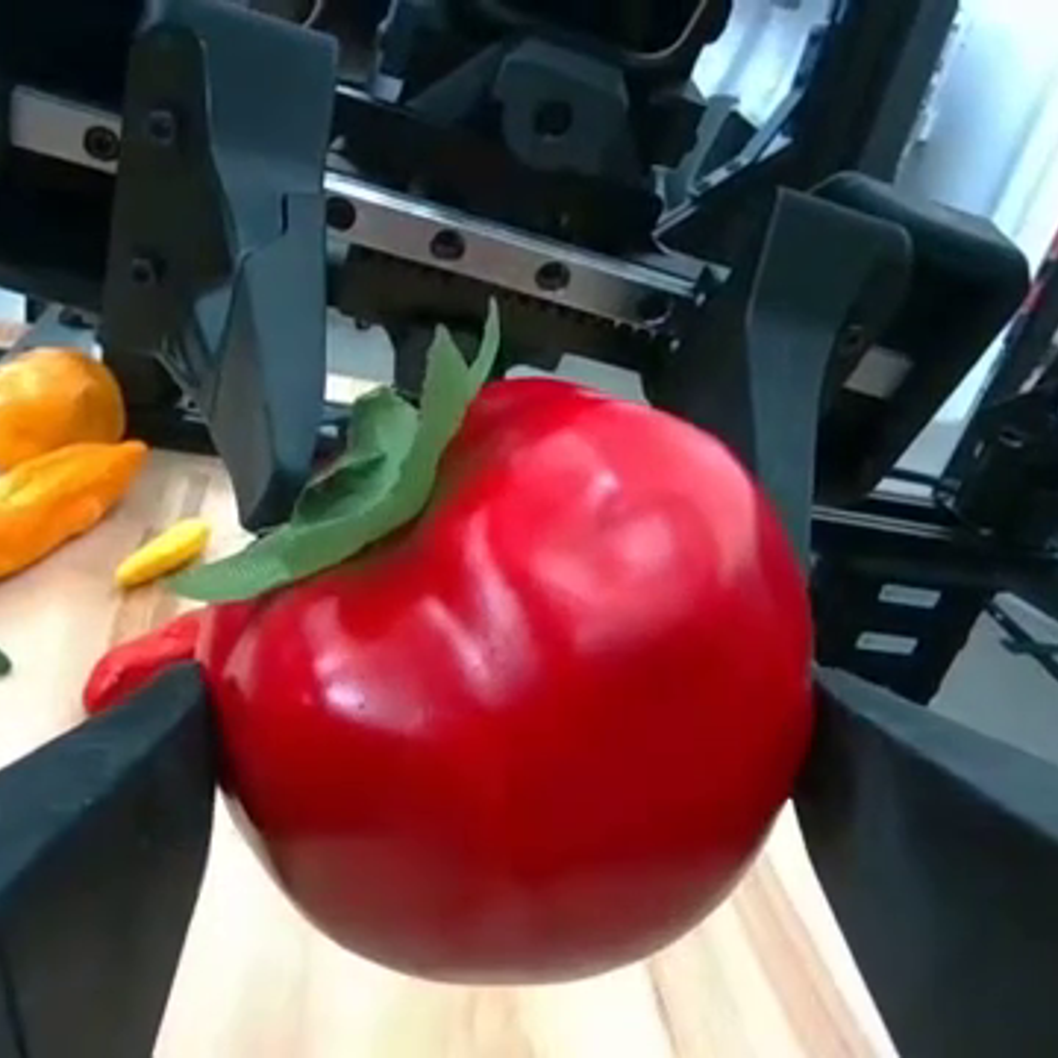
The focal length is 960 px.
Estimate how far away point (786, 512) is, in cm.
12.5
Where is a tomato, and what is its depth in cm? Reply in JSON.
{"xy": [512, 700], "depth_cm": 8.2}
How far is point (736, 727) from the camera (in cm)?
8.7
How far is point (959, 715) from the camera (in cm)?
213.5
